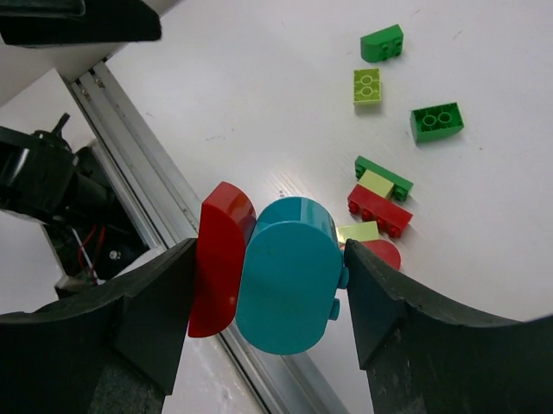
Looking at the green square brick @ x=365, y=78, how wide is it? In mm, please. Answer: 30 mm
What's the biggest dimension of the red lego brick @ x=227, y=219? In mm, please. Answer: 64 mm
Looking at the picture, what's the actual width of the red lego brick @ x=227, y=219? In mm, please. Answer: 19 mm
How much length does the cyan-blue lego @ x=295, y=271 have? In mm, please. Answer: 67 mm
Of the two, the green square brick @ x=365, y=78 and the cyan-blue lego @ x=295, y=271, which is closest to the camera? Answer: the cyan-blue lego
